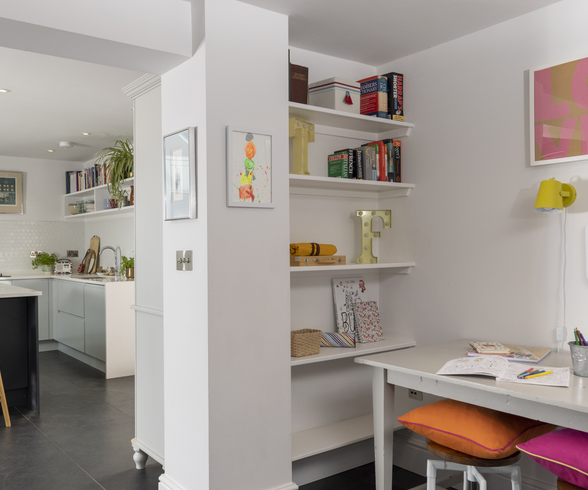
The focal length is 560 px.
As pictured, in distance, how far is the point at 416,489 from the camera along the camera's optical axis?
278 centimetres

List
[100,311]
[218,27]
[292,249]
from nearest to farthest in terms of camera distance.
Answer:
[218,27] → [292,249] → [100,311]

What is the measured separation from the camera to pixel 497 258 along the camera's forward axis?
2.96 m

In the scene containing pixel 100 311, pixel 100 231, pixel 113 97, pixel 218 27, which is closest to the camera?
pixel 218 27

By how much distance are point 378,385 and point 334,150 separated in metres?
1.52

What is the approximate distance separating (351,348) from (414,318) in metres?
0.51

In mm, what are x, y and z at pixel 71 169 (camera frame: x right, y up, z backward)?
(-3171, 1071, -8058)

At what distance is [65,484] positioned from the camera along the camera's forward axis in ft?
10.3

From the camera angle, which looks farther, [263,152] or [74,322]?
[74,322]

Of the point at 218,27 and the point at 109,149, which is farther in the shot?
the point at 109,149

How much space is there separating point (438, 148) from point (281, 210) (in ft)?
3.72

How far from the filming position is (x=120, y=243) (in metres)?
6.96

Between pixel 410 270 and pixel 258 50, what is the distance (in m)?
1.59

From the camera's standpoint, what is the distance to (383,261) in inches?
143

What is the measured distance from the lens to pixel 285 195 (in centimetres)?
274

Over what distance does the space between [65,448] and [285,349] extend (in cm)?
199

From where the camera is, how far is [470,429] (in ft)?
6.97

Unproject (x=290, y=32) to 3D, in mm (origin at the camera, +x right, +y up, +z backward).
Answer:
(-21, 1134, -3051)

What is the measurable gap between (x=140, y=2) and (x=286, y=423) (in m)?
2.05

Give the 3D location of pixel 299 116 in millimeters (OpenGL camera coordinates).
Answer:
(32, 690, -3052)

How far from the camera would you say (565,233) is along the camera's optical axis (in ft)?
8.78

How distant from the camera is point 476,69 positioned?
3.08m

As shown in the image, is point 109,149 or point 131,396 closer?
point 131,396
